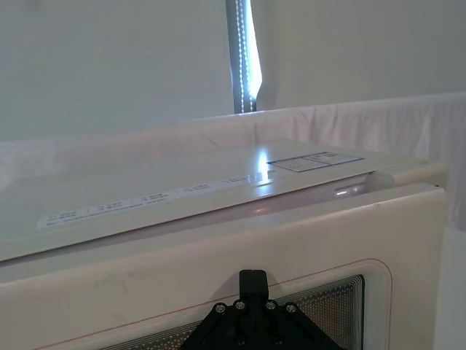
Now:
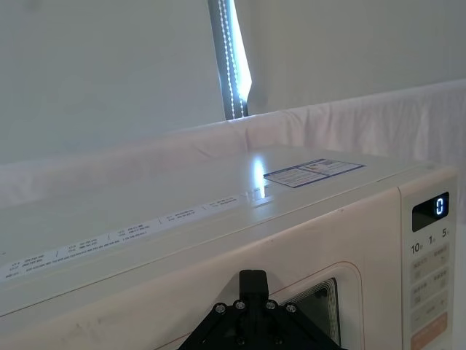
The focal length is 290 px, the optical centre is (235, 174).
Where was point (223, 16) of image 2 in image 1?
[239, 15]
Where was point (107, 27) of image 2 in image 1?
[128, 18]
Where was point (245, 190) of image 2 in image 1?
[251, 173]
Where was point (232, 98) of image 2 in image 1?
[242, 95]
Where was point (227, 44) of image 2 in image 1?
[241, 43]
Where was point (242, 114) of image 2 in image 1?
[251, 110]
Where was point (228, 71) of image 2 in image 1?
[240, 68]
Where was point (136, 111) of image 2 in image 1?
[150, 100]
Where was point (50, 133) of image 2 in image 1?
[67, 115]
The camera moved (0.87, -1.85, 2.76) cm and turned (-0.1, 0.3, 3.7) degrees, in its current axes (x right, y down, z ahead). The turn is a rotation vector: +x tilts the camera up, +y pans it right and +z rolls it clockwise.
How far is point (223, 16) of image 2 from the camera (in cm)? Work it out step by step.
Match in image 1: (239, 15)
Lens distortion: small
Without the rotation = (239, 15) rotated by (0.1, -0.3, -3.7) degrees = (227, 14)
Shift in x = 227 - 223 = 4 px, too small to triangulate
Depth ≈ 70.6 cm
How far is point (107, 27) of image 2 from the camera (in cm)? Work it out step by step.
Match in image 1: (128, 18)
Lens distortion: small
Without the rotation = (128, 18) rotated by (0.1, -0.3, -3.7) degrees = (116, 24)
Shift in x = 116 - 107 = 9 px, too small to triangulate
Depth ≈ 63.0 cm
